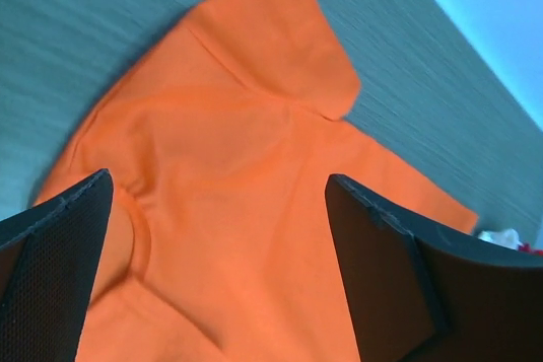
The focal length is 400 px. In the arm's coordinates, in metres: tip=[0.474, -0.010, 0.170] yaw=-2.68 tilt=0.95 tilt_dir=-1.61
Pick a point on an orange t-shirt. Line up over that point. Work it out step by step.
Orange t-shirt: pixel (222, 135)
Going straight down, the gripper lands at: (102, 141)
Offset right in the picture ≈ 0.099 m
Offset up in the picture ≈ -0.001 m
Picture right, in the arm's axes = (cos(yaw), sin(yaw)) = (cos(-2.68), sin(-2.68)) = (-0.895, -0.445)
Picture up, in the arm's axes = (-sin(yaw), cos(yaw)) = (0.445, -0.895)
Move = offset right × picture right + offset up × picture up = 0.099 × (-0.895, -0.445) + (-0.001) × (0.445, -0.895) = (-0.089, -0.043) m
Goal = tip + move = (0.474, -0.010) + (-0.089, -0.043) = (0.385, -0.053) m
Distance to move = √((-0.089)² + (-0.043)²) = 0.099 m
Already lined up (within 0.02 m)? 0.099 ≥ 0.02, so no
